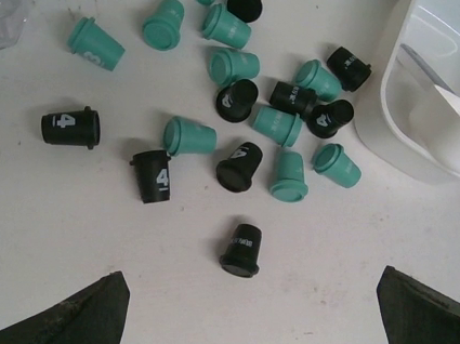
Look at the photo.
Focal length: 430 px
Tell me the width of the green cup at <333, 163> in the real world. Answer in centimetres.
2.9 centimetres
